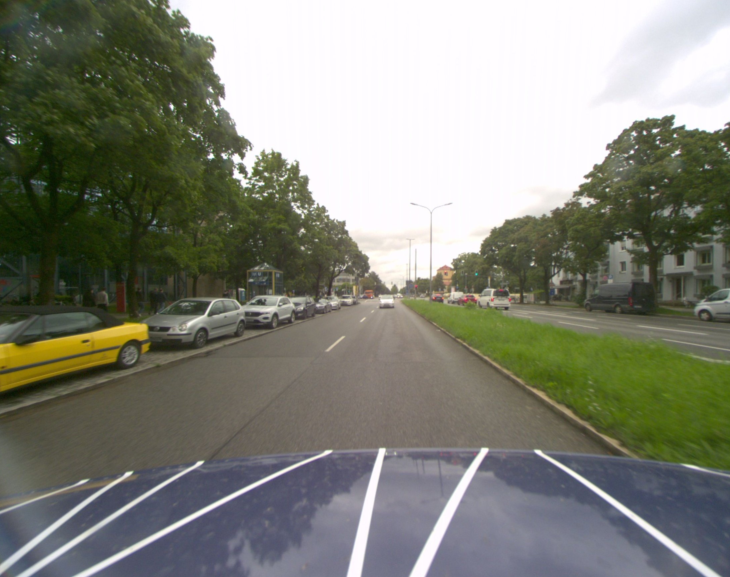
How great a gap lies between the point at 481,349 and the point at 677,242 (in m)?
27.1

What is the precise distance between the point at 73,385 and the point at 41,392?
0.94m

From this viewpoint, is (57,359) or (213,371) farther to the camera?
(213,371)

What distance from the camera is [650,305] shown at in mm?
21610

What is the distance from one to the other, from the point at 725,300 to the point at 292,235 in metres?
32.3

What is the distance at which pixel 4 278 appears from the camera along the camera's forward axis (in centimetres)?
2459

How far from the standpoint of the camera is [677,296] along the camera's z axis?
3045 cm

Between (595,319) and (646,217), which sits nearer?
(595,319)

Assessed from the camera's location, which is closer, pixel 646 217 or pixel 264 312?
pixel 264 312

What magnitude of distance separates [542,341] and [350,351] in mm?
5195

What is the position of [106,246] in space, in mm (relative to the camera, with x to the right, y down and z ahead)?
(-13700, -2218, 17110)

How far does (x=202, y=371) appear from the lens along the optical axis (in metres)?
7.08

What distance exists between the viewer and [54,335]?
573cm

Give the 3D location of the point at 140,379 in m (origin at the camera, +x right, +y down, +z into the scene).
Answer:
(-4.68, 1.90, 6.60)

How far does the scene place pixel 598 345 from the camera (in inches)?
255

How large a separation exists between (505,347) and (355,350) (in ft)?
13.8

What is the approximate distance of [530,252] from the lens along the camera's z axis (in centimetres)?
3670

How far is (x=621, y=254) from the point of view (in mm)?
38117

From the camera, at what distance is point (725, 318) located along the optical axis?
15377mm

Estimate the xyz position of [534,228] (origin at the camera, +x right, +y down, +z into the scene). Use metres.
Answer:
(23.69, -8.31, 41.03)

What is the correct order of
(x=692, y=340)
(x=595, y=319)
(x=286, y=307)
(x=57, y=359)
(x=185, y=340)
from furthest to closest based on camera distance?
(x=595, y=319) > (x=286, y=307) > (x=692, y=340) > (x=185, y=340) > (x=57, y=359)

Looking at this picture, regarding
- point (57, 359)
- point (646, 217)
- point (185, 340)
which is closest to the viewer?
point (57, 359)

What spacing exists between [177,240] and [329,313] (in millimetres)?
12985
